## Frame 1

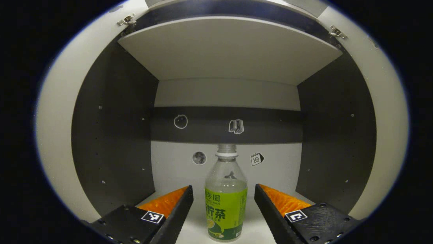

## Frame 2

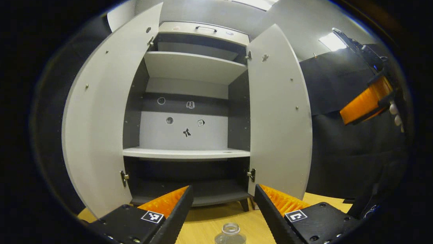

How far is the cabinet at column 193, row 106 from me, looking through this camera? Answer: 69.3 cm
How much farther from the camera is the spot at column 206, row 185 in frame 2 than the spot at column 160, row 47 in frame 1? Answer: 29.4 cm
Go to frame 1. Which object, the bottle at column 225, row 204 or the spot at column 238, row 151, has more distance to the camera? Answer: the spot at column 238, row 151
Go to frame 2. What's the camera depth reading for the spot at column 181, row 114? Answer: 66.5 cm
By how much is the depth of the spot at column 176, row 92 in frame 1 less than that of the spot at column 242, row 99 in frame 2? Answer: 21.0 cm
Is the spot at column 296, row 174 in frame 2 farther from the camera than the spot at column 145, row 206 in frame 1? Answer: yes
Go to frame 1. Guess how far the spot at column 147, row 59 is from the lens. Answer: 25.7 cm
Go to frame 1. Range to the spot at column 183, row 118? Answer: 35.6 cm
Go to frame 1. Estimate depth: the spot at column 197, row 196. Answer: 32.4 cm
